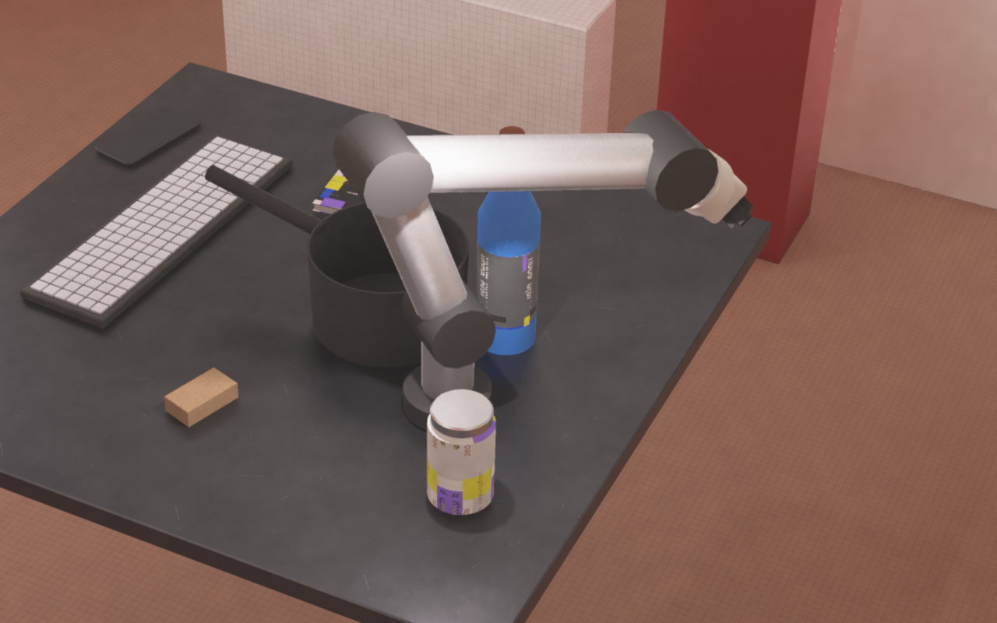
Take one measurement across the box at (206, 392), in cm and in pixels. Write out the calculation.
Real size ≈ 8.2 cm
Opposite edges: (171, 414), (230, 379)
Size in pixels = √((230 − 171)² + (414 − 379)²) = 69 px
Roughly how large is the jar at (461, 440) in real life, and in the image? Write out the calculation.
Real size ≈ 14.2 cm
Opposite edges: (460, 514), (462, 389)
Size in pixels = √((462 − 460)² + (514 − 389)²) = 125 px
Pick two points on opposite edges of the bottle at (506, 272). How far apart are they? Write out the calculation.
Real size ≈ 7.4 cm
Opposite edges: (477, 272), (537, 273)
Size in pixels = √((537 − 477)² + (273 − 272)²) = 60 px
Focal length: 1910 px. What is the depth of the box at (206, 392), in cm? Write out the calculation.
Depth = focal length × real size / size in pixels = 1910 × 8.2 / 69 = 227.0 cm
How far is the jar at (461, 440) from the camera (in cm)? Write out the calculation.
Depth = focal length × real size / size in pixels = 1910 × 14.2 / 125 = 217.0 cm
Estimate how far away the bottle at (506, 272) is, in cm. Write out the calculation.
Depth = focal length × real size / size in pixels = 1910 × 7.4 / 60 = 235.6 cm
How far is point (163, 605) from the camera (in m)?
3.099
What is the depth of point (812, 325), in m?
3.736
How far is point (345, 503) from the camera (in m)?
2.158
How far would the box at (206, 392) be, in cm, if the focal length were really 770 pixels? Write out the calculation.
Depth = focal length × real size / size in pixels = 770 × 8.2 / 69 = 91.5 cm
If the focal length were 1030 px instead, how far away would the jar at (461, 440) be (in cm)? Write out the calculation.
Depth = focal length × real size / size in pixels = 1030 × 14.2 / 125 = 117.0 cm
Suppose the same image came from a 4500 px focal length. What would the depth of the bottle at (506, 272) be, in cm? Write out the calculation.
Depth = focal length × real size / size in pixels = 4500 × 7.4 / 60 = 555.0 cm
